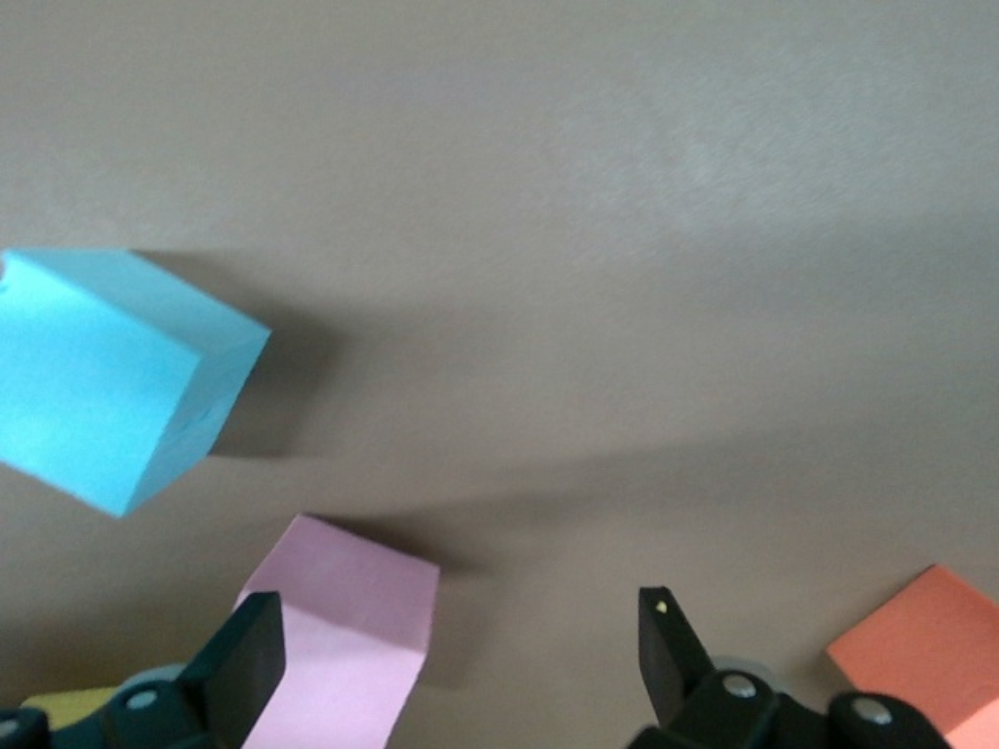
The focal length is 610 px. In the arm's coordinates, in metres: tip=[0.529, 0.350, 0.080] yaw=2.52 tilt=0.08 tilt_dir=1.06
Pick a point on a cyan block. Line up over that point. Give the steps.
Cyan block: pixel (127, 365)
Where the gripper would land: (472, 485)
Offset right in the picture ≈ -0.097 m
Offset up in the picture ≈ 0.061 m
Picture right, in the arm's axes = (cos(yaw), sin(yaw)) = (cos(2.52), sin(2.52)) = (-0.813, 0.582)
Picture up, in the arm's axes = (-sin(yaw), cos(yaw)) = (-0.582, -0.813)
Move = offset right * picture right + offset up * picture up = -0.097 * (-0.813, 0.582) + 0.061 * (-0.582, -0.813) = (0.043, -0.106) m
Goal = tip + move = (0.529, 0.350) + (0.043, -0.106) = (0.572, 0.244) m
Length of the move = sqrt(0.043^2 + (-0.106)^2) = 0.114 m
Already lined up (within 0.02 m)? 0.114 >= 0.02, so no
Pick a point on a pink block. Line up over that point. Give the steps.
Pink block: pixel (355, 596)
Where the gripper would land: (472, 485)
Offset right in the picture ≈ -0.041 m
Offset up in the picture ≈ -0.027 m
Picture right, in the arm's axes = (cos(yaw), sin(yaw)) = (cos(2.52), sin(2.52)) = (-0.813, 0.582)
Picture up, in the arm's axes = (-sin(yaw), cos(yaw)) = (-0.582, -0.813)
Move = offset right * picture right + offset up * picture up = -0.041 * (-0.813, 0.582) + (-0.027) * (-0.582, -0.813) = (0.049, -0.002) m
Goal = tip + move = (0.529, 0.350) + (0.049, -0.002) = (0.578, 0.348) m
Length of the move = sqrt(0.049^2 + (-0.002)^2) = 0.049 m
Already lined up (within 0.02 m)? 0.049 >= 0.02, so no
